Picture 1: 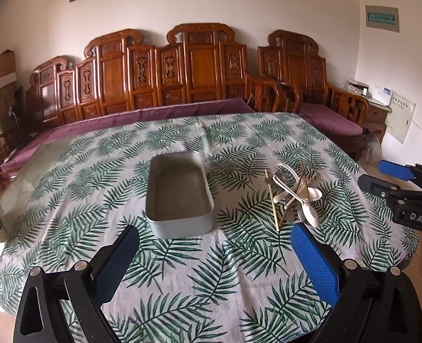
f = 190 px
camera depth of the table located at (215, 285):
9.8 inches
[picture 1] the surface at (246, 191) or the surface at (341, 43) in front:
The surface at (246, 191)
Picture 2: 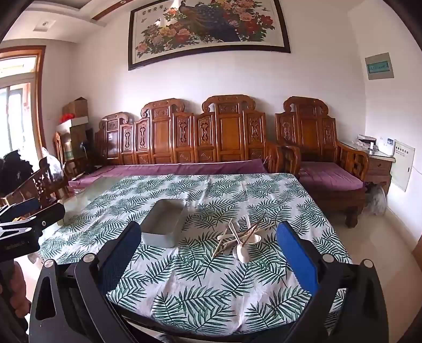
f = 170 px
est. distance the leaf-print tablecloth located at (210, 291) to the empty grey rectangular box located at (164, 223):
12.5 inches
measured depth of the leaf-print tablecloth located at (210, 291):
11.9 inches
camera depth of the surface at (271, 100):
57.2 inches
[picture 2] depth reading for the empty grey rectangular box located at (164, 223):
22.1 inches
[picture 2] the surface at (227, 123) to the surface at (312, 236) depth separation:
43.6 inches
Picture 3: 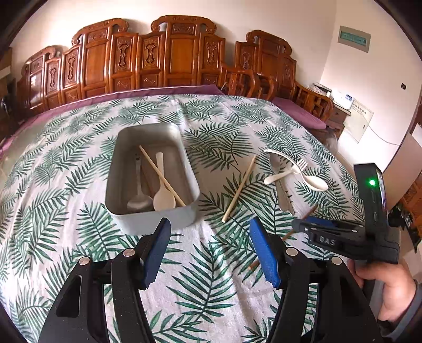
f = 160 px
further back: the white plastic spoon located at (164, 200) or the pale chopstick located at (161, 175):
The pale chopstick
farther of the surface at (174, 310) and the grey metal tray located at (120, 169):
The grey metal tray located at (120, 169)
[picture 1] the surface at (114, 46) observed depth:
41.9 inches
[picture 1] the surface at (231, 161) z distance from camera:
20.3 inches
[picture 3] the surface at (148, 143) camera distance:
12.7 inches
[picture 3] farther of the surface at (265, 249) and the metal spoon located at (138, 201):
The metal spoon located at (138, 201)
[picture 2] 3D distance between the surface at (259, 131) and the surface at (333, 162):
32.6 inches
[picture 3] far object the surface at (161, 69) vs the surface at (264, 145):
The surface at (161, 69)
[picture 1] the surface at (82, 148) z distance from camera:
24.2 inches
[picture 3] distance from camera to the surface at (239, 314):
5.5 inches
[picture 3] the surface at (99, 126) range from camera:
14.8 inches
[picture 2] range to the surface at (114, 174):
56.9 inches
